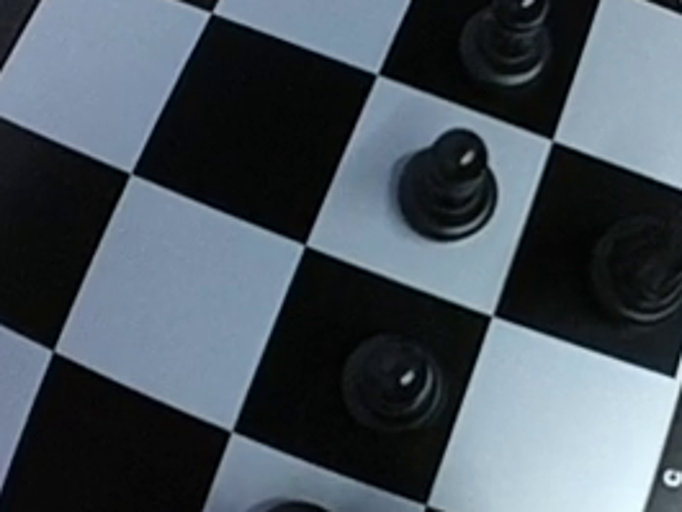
How far is the surface at x=171, y=374 away from the surface at x=135, y=29?
A) 12.6cm B) 5.9cm C) 2.8cm
B
How far is the surface at x=70, y=474 away from the surface at x=400, y=199?
A) 3.5cm B) 1.8cm C) 6.9cm
C
How far is the surface at x=642, y=443 away from the surface at x=199, y=132?
A) 8.8cm B) 5.1cm C) 25.7cm D) 15.0cm
A
I want to know how far the surface at x=642, y=443 is from the camera.
A) 7.4cm B) 13.3cm
B
Find out if the surface at x=135, y=29 is farther than 36cm from the camera
A) Yes B) No
B
what is distance of the surface at x=70, y=474 to the camera
A) 13.4cm B) 9.0cm
A
What distance separates the surface at x=199, y=132 from the camera?
A) 68.7cm B) 14.5cm C) 24.4cm D) 40.9cm
B
In this image, is the surface at x=400, y=199 over 30cm away from the camera?
A) No B) Yes
A
